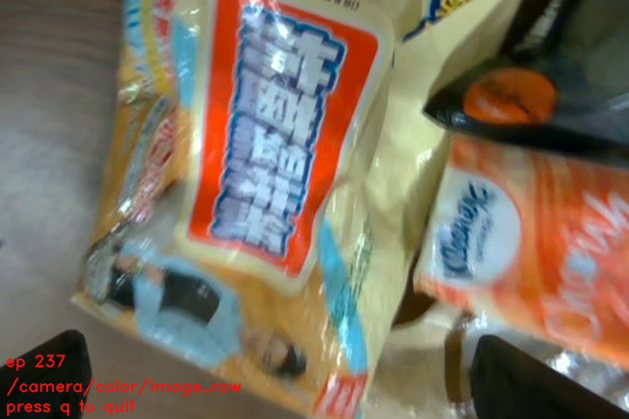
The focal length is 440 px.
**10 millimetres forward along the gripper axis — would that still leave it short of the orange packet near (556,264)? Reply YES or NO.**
YES

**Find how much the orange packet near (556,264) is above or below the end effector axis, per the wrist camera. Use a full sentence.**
Relative to where the jaws point in the wrist view, the orange packet near (556,264) is 6 millimetres up.

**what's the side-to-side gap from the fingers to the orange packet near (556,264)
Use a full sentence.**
I need to move sideways to line up with the orange packet near (556,264), and the move is 74 millimetres right.

